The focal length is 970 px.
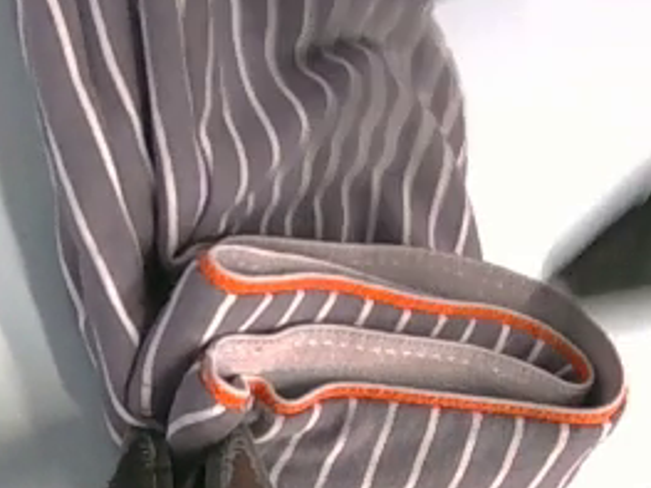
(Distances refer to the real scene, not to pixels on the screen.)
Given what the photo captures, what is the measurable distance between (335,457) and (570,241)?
0.103 m

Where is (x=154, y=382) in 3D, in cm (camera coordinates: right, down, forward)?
(-2.6, 2.0, 14.0)

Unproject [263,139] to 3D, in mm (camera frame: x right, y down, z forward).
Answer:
(-10, -16, 154)

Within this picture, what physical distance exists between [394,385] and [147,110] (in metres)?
0.059

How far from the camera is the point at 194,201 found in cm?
14.7

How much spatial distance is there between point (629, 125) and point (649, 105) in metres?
0.010

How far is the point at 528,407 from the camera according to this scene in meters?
0.164

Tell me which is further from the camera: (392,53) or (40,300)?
(392,53)

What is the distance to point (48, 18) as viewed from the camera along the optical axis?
13.8cm

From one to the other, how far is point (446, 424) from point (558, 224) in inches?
3.43

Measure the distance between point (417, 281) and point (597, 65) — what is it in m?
0.106

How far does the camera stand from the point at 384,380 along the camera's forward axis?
0.158 meters

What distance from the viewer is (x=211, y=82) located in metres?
0.151

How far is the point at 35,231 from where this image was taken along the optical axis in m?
0.147

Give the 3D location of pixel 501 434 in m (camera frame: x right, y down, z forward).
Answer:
(0.029, 0.031, 0.162)

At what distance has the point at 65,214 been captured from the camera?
5.50 inches

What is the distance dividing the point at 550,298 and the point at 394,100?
1.71 inches

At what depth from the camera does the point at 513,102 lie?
22.3cm

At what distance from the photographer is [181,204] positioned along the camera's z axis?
0.476ft

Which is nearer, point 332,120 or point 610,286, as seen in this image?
point 610,286
